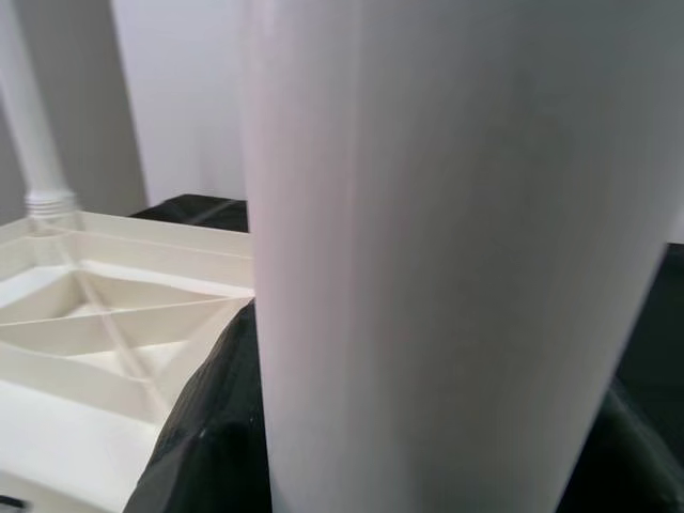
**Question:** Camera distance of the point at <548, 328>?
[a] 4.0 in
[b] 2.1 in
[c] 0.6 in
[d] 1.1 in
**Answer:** b

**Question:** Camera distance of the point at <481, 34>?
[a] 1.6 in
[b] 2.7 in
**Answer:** a

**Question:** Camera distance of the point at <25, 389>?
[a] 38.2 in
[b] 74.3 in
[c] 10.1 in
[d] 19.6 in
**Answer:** c

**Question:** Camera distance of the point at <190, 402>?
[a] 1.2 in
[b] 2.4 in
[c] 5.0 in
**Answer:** b

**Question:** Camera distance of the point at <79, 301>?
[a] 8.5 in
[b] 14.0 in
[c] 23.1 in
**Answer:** b

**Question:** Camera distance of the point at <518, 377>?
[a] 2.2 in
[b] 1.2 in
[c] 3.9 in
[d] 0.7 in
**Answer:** a

